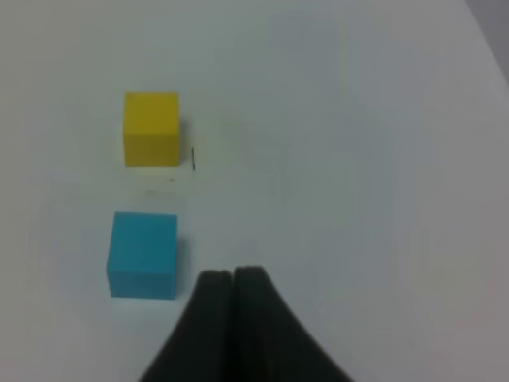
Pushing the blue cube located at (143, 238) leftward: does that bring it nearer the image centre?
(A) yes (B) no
(B)

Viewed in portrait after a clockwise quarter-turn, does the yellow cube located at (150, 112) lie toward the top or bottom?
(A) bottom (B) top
(B)

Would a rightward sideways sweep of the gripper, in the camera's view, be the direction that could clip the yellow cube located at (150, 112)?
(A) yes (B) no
(B)

